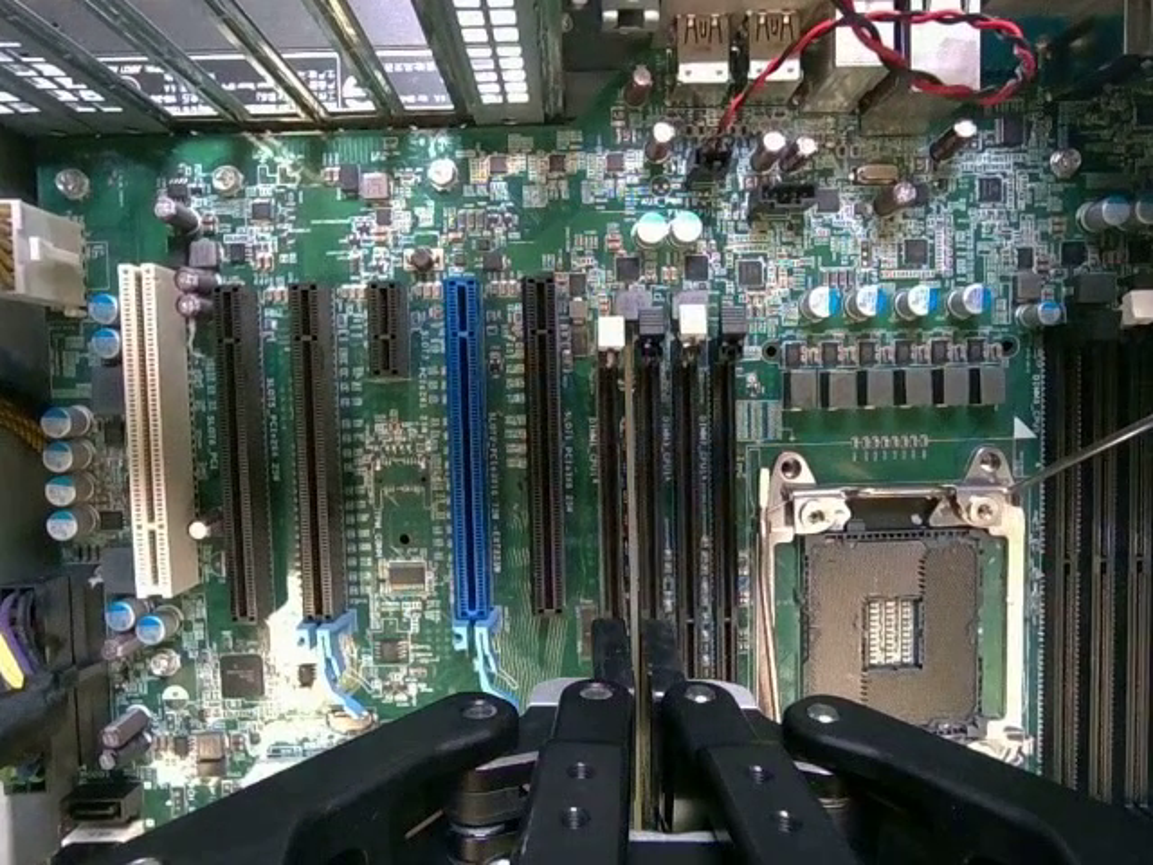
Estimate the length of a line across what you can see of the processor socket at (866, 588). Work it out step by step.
Actual span: about 7.7 cm
Edge pixels: (755, 587), (1024, 591)
Span in pixels = sqrt((1024 - 755)^2 + (591 - 587)^2) = 269 px
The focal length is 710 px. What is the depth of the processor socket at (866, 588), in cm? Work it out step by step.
Depth = focal length * actual span / span in pixels = 710 * 7.7 / 269 = 20.3 cm
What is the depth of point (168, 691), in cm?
19.6
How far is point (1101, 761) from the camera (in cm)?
19.9
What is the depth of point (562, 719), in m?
0.102
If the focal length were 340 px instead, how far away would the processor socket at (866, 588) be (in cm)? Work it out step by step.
Depth = focal length * actual span / span in pixels = 340 * 7.7 / 269 = 9.7 cm
